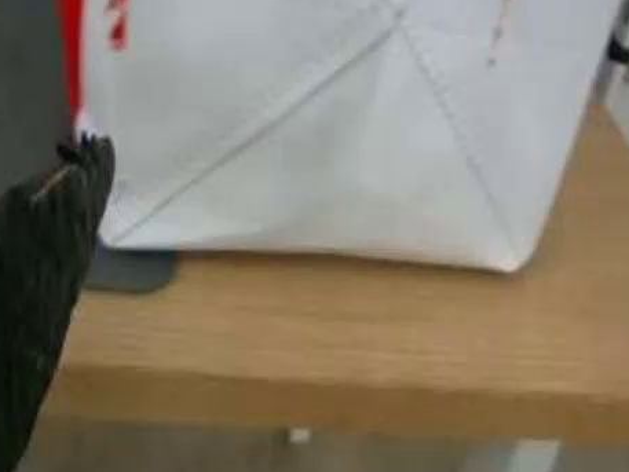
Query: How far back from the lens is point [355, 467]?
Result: 134.1 cm.
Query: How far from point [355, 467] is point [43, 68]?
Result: 107.4 cm.
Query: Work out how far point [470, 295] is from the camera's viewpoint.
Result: 33.9 cm.
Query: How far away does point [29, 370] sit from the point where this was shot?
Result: 9.9 cm.
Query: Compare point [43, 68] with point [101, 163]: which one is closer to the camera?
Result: Point [101, 163].
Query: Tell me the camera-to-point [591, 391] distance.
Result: 31.6 cm.
